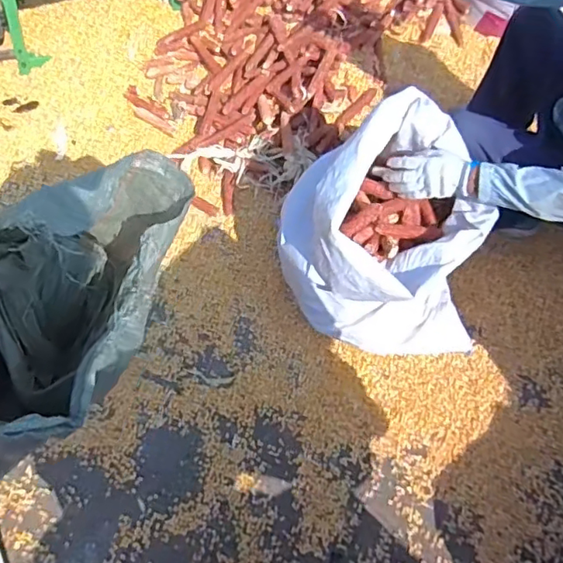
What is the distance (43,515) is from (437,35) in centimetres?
187.2

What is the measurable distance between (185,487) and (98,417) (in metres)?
0.27

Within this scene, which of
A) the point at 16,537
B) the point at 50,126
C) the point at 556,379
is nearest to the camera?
the point at 16,537

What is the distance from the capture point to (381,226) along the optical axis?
47.22 inches

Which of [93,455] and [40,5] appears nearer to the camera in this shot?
[93,455]

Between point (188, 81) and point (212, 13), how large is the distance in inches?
9.68

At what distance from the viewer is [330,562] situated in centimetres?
127.8

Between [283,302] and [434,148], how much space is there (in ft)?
1.83

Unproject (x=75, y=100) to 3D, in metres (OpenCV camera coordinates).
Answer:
(-0.719, -0.629, 1.754)

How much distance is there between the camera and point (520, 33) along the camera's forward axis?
54.83 inches

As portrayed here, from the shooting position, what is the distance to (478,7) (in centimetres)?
187.0

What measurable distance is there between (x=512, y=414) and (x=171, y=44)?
1.47 m

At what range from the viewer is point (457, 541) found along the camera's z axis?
4.297 ft

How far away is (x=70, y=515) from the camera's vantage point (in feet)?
4.22

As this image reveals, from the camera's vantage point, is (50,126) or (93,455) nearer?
(93,455)

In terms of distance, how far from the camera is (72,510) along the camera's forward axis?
1.29 metres

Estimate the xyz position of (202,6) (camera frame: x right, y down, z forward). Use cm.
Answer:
(-26.8, -93.3, 169.9)

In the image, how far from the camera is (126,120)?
1.73 m

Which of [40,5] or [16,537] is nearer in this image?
[16,537]

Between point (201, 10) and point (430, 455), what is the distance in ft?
4.85

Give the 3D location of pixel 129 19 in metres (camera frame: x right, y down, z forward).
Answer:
(-0.535, -0.921, 1.748)

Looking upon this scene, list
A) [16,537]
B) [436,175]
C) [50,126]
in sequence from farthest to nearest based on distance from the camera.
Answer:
[50,126], [16,537], [436,175]

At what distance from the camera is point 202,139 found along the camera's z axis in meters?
1.66
